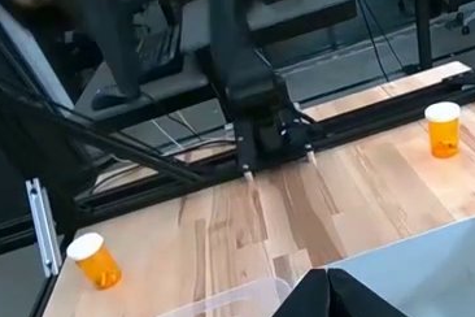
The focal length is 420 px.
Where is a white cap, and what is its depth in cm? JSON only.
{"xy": [443, 111], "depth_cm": 57.9}
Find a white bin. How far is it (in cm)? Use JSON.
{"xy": [445, 273], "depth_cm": 40.1}
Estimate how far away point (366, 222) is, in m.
0.532
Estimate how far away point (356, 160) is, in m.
0.655
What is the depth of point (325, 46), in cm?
351.6
